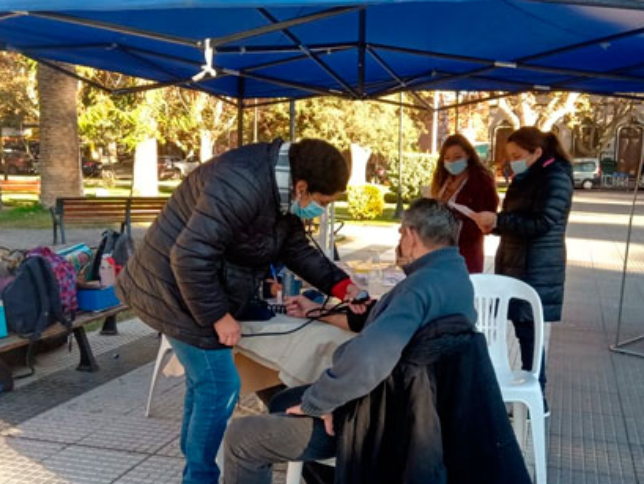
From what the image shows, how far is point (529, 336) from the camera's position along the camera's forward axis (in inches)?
163

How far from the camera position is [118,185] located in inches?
1370

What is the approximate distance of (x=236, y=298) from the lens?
284 centimetres

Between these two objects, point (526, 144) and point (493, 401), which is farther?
point (526, 144)

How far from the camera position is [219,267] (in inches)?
107

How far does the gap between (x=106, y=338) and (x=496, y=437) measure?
467cm

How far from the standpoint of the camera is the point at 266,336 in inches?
116

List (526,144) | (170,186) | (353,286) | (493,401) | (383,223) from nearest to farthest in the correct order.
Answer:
(493,401) → (353,286) → (526,144) → (383,223) → (170,186)

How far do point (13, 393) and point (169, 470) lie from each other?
163 centimetres

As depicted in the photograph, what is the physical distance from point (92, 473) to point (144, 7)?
2.25m

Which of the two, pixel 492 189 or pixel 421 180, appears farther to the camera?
pixel 421 180

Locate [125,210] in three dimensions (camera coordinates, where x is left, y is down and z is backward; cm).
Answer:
(242, -39, -902)

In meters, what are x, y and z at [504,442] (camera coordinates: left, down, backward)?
(-0.54, 0.59, -2.16)

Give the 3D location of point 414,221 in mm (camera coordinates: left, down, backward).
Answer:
(-309, -68, -2418)

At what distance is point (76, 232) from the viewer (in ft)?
47.2

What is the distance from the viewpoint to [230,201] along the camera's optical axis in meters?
2.59

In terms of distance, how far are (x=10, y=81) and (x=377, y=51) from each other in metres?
32.6

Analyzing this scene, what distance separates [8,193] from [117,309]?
22502 millimetres

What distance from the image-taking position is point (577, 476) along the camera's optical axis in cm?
363

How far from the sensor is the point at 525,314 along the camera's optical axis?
4066 mm

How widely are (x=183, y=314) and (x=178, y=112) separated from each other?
20106mm

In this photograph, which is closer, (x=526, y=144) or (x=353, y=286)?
(x=353, y=286)

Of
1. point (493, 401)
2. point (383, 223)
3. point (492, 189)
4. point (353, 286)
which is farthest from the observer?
point (383, 223)
